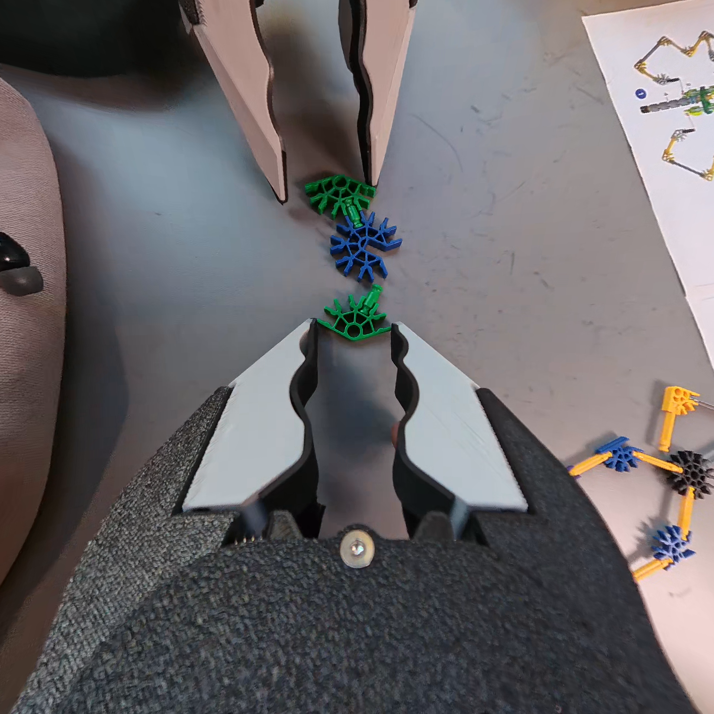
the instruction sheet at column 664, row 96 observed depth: 18.6 centimetres
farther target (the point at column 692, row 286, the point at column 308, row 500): the point at column 692, row 286
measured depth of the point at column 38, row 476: 12.0 centimetres
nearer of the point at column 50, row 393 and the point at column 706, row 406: the point at column 50, row 393
